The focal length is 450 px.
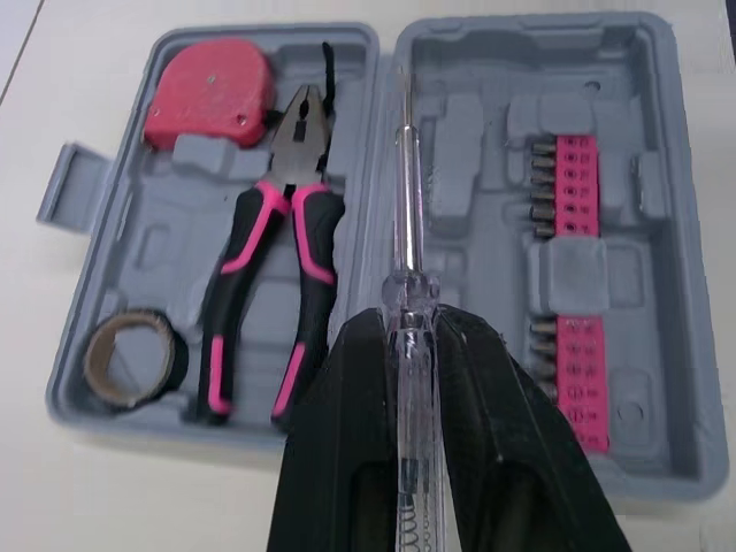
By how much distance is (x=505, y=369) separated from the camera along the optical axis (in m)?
0.070

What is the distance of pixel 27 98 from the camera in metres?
0.273

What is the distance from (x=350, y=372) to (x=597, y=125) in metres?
0.176

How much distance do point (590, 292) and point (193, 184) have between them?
0.589 ft

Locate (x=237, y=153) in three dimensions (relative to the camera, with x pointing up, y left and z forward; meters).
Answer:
(0.058, 0.063, 0.214)

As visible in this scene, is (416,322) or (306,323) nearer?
(416,322)

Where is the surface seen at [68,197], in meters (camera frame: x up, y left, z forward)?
(0.035, 0.132, 0.196)

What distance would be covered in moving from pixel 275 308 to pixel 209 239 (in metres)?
0.043

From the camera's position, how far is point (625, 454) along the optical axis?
0.160m

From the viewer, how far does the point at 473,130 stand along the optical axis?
7.65 inches

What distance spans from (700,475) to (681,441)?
1.2cm

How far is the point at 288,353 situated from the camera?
18.6 centimetres

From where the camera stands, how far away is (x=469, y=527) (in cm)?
6.4

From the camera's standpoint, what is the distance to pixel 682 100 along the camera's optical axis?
18.2 centimetres

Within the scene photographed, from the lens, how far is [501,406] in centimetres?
6.3

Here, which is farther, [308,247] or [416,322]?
[308,247]
